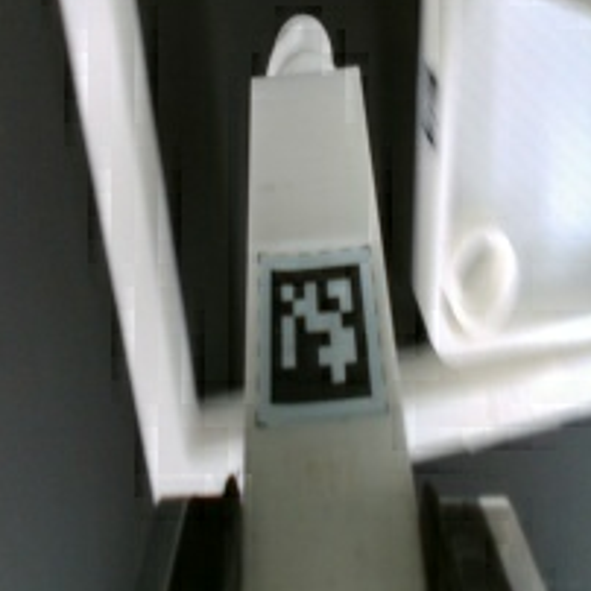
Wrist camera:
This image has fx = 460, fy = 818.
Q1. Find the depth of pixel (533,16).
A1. 22.6 centimeters

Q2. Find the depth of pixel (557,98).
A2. 23.6 centimeters

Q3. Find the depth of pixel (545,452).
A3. 29.6 centimeters

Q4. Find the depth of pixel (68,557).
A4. 30.6 centimeters

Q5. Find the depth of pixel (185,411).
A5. 26.1 centimeters

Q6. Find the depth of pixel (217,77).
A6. 23.1 centimeters

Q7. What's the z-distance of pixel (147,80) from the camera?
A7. 23.0 centimeters

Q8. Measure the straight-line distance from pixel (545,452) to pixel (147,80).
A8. 26.9 centimeters

